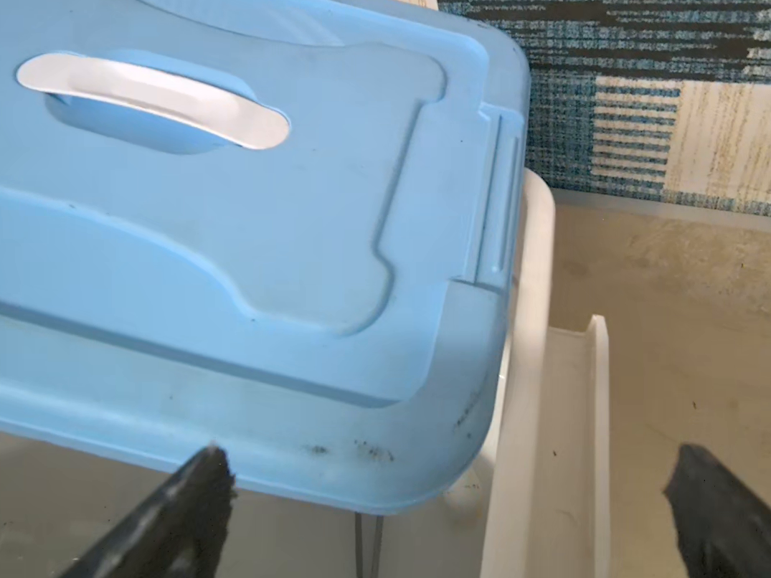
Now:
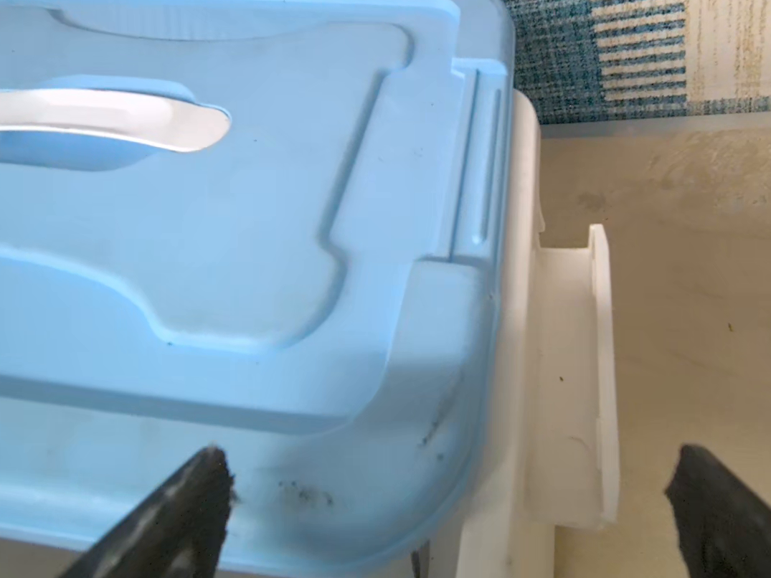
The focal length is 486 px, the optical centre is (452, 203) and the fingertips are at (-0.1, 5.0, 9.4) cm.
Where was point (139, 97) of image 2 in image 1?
[205, 86]
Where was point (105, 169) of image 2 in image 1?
[181, 153]
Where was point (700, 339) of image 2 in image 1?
[668, 413]
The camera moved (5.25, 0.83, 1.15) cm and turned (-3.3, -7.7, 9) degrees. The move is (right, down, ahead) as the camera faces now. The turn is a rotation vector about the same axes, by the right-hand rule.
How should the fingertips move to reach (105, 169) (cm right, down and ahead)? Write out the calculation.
Same point in image 1: (181, 153)
Lens distortion: small
Corrected for the turn = (181, 153) rotated by (3.3, 7.7, -9) degrees = (254, 164)
Parallax in x = 254 - 105 = 149 px
Pixels from centre = 254 - 452 = -198 px
Depth = (focal length · move right - pixels from centre · move ahead) / parallax = (486 · 5.25 - (-198) · 1.15) / 149 = (2551.5 - (-227.7)) / 149 = 2779.2 / 149 = 18.7 cm
Right of the camera = (x - centre x) · depth / focal length = (105 - 452) · 18.7 / 486 = -13.4 cm
Down from the camera = (y - centre y) · depth / focal length = (169 - 203) · 18.7 / 486 = -1.3 cm
Offset = (right, down, depth) - fingertips = (-13.4, -1.3, 18.7) - (-0.1, 5.0, 9.4) = (-13.3, -6.3, 9.3) cm
Is that point where the fingertips would close? no
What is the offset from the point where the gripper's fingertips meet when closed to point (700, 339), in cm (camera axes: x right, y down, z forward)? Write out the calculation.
Same point in image 1: (668, 413)
Lens distortion: small
Corrected for the turn = (668, 413) rotated by (3.3, 7.7, -9) degrees = (776, 352)
Parallax in x = 776 - 700 = 76 px
Pixels from centre = 776 - 452 = 324 px
Depth = (focal length · move right - pixels from centre · move ahead) / parallax = (486 · 5.25 - 324 · 1.15) / 76 = (2551.5 - 372.6) / 76 = 2178.9 / 76 = 28.7 cm
Right of the camera ≈ 14.7 cm
Down from the camera ≈ 7.5 cm
Offset = (right, down, depth) - fingertips = (14.7, 7.5, 28.7) - (-0.1, 5.0, 9.4) = (14.8, 2.5, 19.3) cm
Is that point where the fingertips would close? no
